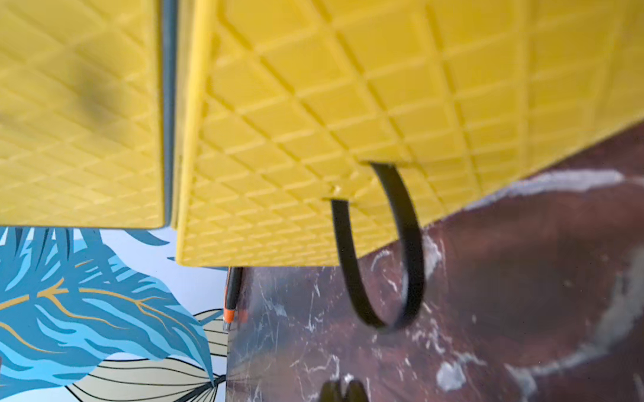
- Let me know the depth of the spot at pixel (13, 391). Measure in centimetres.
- About 54.1 centimetres from the camera.
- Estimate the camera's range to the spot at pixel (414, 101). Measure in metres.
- The camera is 0.062 metres from the spot at pixel (414, 101).
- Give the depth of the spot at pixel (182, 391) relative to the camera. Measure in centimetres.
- It's about 60.3 centimetres away.
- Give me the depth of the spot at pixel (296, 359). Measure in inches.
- Depth: 10.1 inches.
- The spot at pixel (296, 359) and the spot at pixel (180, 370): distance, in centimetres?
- approx 42.5 centimetres
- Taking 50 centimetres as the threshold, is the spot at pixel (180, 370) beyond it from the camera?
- yes
